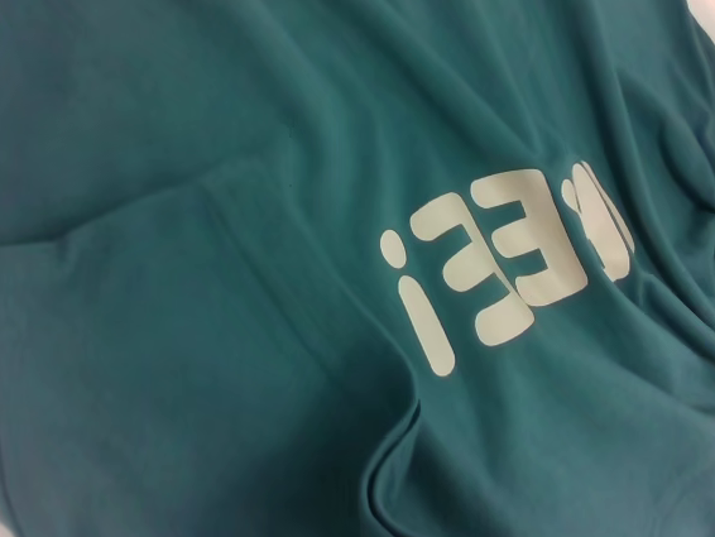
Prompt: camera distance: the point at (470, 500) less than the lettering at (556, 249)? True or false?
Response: True

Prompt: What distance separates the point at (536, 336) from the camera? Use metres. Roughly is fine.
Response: 0.28 m

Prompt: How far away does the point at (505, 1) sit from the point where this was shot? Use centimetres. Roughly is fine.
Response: 34 cm

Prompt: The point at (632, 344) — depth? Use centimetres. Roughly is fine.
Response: 30 cm

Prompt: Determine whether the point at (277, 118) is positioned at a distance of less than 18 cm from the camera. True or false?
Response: False

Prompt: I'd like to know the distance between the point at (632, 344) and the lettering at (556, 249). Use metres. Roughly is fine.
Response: 0.05 m

